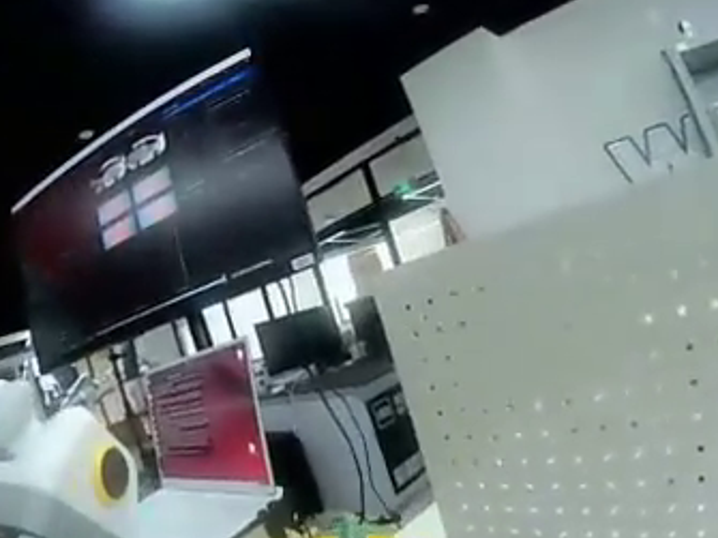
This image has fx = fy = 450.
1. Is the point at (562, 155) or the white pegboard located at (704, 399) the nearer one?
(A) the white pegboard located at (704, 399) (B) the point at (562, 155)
(A) the white pegboard located at (704, 399)
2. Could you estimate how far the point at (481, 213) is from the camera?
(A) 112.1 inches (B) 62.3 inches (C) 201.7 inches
(A) 112.1 inches
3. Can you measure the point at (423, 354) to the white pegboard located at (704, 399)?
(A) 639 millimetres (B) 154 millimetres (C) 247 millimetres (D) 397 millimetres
(C) 247 millimetres
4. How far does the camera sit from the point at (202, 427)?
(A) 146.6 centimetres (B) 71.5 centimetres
(B) 71.5 centimetres
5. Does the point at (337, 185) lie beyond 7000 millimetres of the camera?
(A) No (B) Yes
(A) No
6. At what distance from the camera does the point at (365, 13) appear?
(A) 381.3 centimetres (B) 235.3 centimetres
(B) 235.3 centimetres
